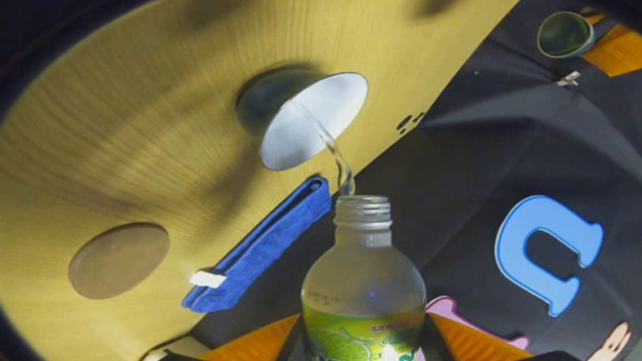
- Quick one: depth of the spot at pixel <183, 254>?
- 0.221 m
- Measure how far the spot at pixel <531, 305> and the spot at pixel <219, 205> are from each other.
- 0.603 m
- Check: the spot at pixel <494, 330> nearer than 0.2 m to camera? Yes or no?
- No
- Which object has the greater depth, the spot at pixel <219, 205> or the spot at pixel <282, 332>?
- The spot at pixel <219, 205>
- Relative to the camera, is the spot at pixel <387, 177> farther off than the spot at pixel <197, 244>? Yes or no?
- Yes
